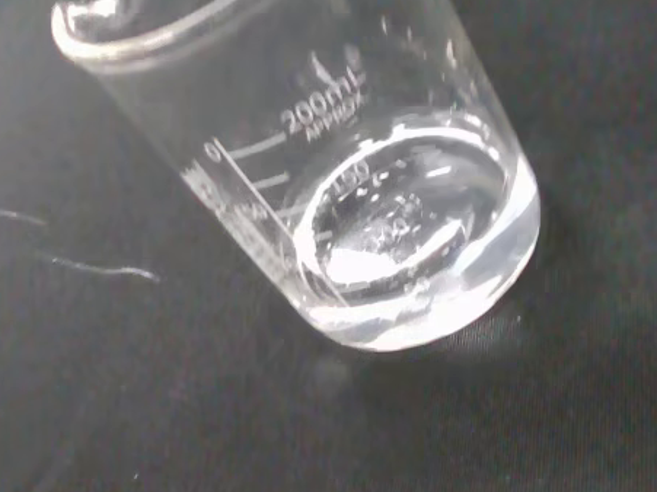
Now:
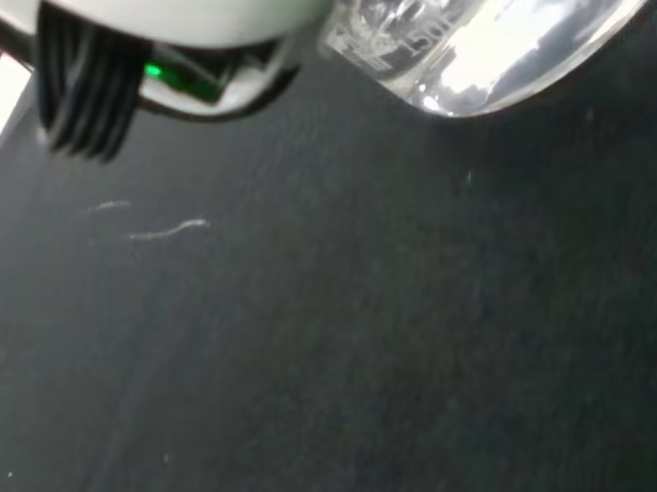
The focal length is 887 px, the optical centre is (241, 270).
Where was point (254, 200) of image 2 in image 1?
[211, 273]
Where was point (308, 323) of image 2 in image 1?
[283, 398]
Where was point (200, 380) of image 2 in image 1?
[168, 418]
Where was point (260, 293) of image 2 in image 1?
[228, 359]
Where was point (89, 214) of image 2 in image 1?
out of view
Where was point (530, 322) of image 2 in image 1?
[479, 446]
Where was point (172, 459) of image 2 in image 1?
[143, 479]
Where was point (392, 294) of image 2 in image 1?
[364, 396]
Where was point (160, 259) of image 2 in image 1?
[99, 294]
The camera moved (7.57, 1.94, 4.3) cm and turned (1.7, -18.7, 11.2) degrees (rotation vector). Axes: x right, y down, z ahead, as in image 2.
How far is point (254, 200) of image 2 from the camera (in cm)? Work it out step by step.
Same point in image 1: (211, 273)
Lens distortion: small
Without the rotation = (211, 273) rotated by (-1.7, 18.7, -11.2) degrees = (510, 277)
Shift in x = 510 - 254 = 256 px
Pixels from centre = 510 - 241 = 269 px
Depth = (focal length * move right - pixels from centre * move ahead) / shift = (887 * 7.57 - 269 * 4.3) / 256 = (6714.59 - 1156.7) / 256 = 5557.89 / 256 = 21.7 cm
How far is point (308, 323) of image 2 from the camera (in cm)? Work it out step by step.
Same point in image 1: (283, 398)
Lens distortion: small
Without the rotation = (283, 398) rotated by (-1.7, 18.7, -11.2) degrees = (618, 395)
Shift in x = 618 - 308 = 310 px
Pixels from centre = 618 - 241 = 377 px
Depth = (focal length * move right - pixels from centre * move ahead) / shift = (887 * 7.57 - 377 * 4.3) / 310 = (6714.59 - 1621.1) / 310 = 5093.49 / 310 = 16.4 cm
